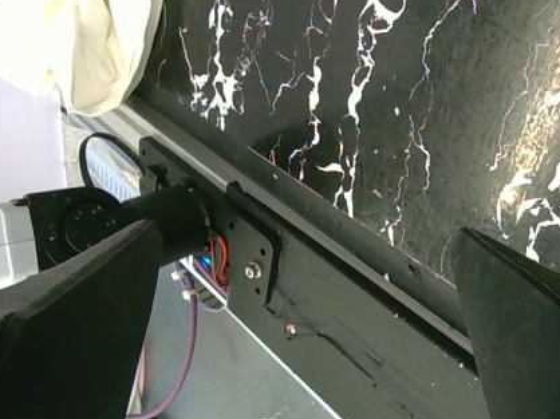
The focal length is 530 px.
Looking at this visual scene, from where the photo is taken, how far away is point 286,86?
0.35 metres

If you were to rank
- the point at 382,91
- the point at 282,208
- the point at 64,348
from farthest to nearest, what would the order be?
1. the point at 282,208
2. the point at 382,91
3. the point at 64,348

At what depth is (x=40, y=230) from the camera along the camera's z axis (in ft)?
1.17

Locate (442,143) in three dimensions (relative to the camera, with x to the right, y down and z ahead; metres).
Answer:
(0.087, -0.035, 0.274)

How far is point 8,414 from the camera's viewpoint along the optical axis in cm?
8.0

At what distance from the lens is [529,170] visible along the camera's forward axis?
0.24 meters

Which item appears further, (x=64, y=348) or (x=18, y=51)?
(x=18, y=51)

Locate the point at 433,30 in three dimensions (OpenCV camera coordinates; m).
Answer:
(0.078, -0.091, 0.257)

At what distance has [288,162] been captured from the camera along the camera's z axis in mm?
372

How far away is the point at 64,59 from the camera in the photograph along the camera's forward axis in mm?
444

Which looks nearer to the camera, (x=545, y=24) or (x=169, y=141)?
(x=545, y=24)

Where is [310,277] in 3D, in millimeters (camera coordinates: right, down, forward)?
(23, 50, 389)

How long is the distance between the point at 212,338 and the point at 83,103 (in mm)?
254

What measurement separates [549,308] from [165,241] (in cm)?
35.6

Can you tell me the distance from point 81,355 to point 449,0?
0.744 ft

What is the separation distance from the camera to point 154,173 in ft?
1.61

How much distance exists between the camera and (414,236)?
1.008 ft

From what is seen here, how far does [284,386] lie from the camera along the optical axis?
0.46 meters

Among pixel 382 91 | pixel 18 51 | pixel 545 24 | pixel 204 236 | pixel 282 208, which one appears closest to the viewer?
pixel 545 24

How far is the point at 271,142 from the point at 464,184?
0.15 meters

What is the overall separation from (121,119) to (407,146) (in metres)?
0.35

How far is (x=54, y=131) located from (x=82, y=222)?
1.178 feet

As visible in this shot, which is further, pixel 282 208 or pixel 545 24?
pixel 282 208
